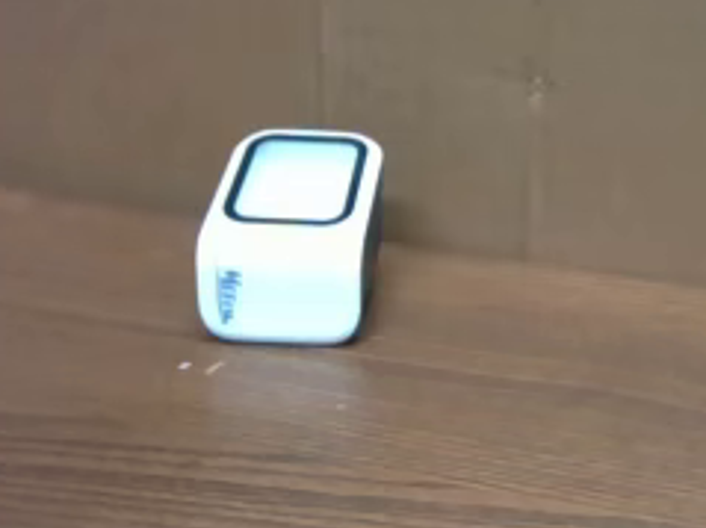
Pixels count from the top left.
How much distance separates the camera from the point at (x=450, y=314) (mm)? No need to be exact.
582 millimetres
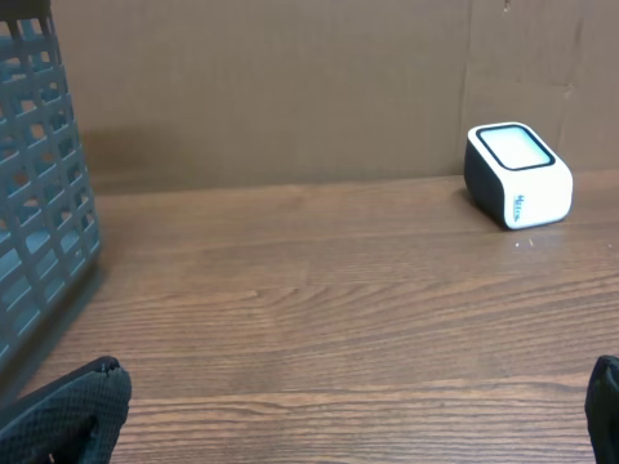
How much distance separates the camera from the point at (x=559, y=83) (mm)? No need to be exact.
534 millimetres
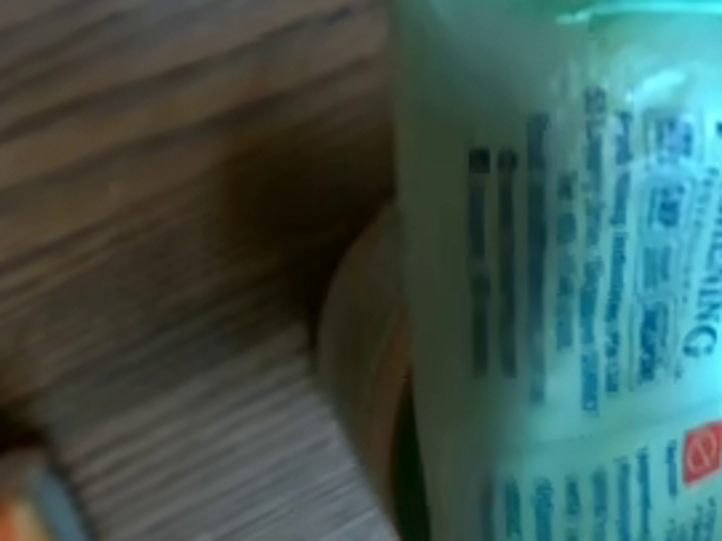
How much distance separates the camera from the point at (x=97, y=483) (mm)? No need to be exact.
170 millimetres
